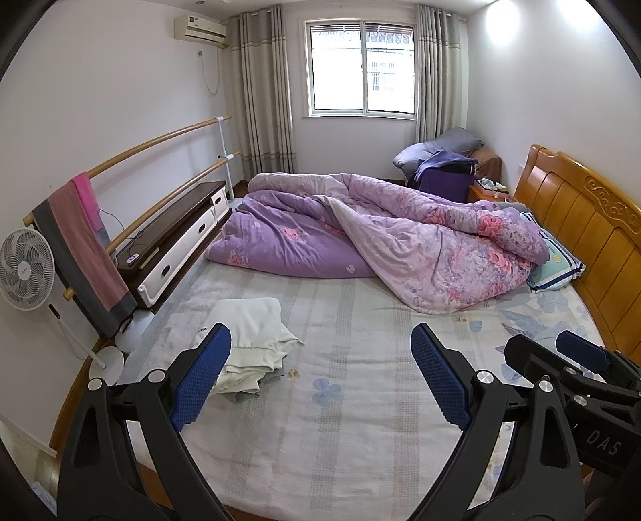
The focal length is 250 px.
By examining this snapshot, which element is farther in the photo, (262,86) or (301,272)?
(262,86)

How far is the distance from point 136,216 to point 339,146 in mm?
2551

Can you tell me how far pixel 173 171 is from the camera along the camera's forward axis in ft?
6.67

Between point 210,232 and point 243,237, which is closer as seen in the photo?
point 243,237

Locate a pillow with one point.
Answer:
[555,261]

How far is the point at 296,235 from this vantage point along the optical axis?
1133 mm

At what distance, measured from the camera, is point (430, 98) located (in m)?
2.40

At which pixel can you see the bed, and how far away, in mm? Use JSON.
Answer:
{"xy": [361, 401], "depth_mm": 602}

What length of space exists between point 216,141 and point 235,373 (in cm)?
301.6

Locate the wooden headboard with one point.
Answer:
[581, 225]

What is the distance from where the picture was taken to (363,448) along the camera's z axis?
1.601ft

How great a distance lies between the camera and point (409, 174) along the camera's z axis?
242.0 cm

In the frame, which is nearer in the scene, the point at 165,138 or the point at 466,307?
the point at 466,307

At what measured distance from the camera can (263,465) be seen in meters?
0.45

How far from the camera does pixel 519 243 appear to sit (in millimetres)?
792

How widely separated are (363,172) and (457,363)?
11.005 ft

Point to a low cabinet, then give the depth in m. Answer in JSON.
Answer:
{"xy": [176, 237], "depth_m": 1.747}

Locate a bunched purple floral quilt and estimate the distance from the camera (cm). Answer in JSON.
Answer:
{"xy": [381, 241], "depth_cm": 98.5}

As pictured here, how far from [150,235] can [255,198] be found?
38.63 inches

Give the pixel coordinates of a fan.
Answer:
(24, 269)

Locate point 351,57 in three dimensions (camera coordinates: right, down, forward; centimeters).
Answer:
(39.1, -263.4, 241.2)

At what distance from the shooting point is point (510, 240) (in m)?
0.81

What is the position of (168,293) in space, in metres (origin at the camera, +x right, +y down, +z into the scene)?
(-1.188, 0.278, 1.631)
